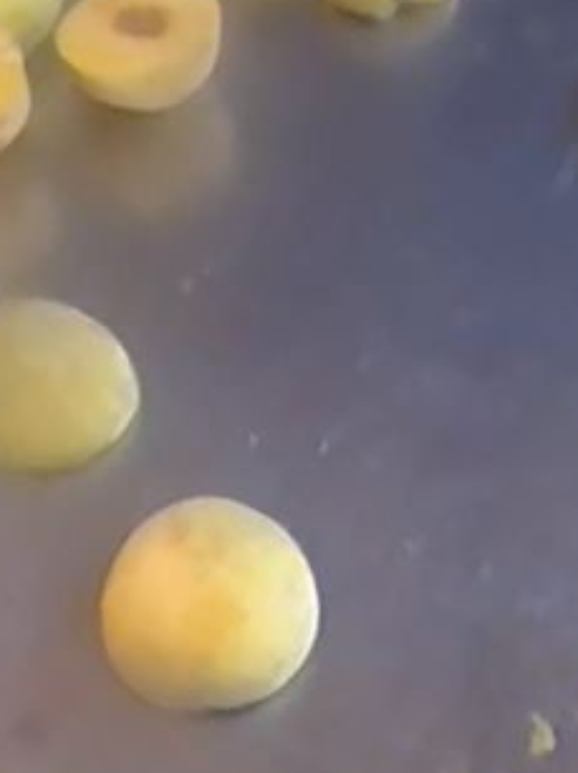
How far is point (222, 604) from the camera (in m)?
0.418
